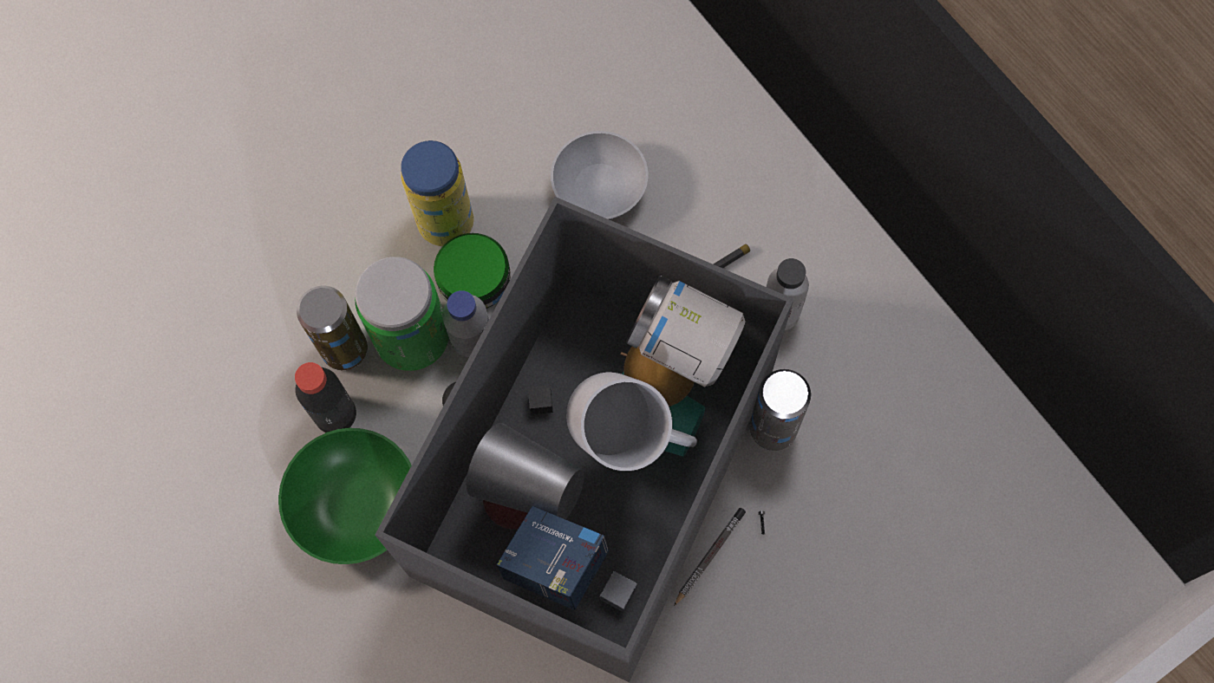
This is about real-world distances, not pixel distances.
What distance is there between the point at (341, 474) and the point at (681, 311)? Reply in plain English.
Best guess: 44 cm.
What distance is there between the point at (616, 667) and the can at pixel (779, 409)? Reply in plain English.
Best guess: 31 cm.
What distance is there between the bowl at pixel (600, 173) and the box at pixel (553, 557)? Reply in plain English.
Best guess: 51 cm.
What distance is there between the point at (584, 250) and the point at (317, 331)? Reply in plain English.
Best guess: 29 cm.
